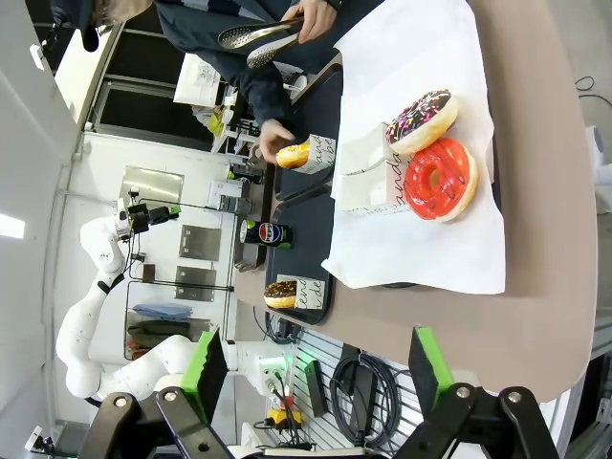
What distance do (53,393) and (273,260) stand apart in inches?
146.92

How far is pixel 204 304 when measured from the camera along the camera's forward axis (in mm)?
3534

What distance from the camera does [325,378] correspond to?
2.824 feet

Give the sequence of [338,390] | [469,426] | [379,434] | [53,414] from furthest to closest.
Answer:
[53,414]
[338,390]
[379,434]
[469,426]

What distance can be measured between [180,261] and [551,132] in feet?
11.81

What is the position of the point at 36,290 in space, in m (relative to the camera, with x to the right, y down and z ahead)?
(-2.643, 0.528, 2.632)

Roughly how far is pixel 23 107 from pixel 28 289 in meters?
1.63

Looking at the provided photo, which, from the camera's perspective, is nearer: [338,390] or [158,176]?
[338,390]

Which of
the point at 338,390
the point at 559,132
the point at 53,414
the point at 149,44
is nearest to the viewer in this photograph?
the point at 559,132

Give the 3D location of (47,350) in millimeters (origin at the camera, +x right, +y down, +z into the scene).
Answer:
(-2763, 1216, 2808)

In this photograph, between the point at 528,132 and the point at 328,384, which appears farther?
the point at 328,384

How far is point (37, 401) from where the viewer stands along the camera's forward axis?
248.0cm

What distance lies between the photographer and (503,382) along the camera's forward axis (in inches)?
10.76

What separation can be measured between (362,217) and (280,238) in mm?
321

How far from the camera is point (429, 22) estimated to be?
0.39 m

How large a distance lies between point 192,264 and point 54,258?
1.54 m

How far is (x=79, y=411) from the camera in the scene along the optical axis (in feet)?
9.56

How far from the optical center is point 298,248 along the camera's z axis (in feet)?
2.45

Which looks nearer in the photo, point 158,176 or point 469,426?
point 469,426

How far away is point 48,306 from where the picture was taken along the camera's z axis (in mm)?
2843

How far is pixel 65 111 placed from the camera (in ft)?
8.76

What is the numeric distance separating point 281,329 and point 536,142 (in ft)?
3.08

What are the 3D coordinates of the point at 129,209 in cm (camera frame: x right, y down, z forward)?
(-55.4, -8.3, 98.6)
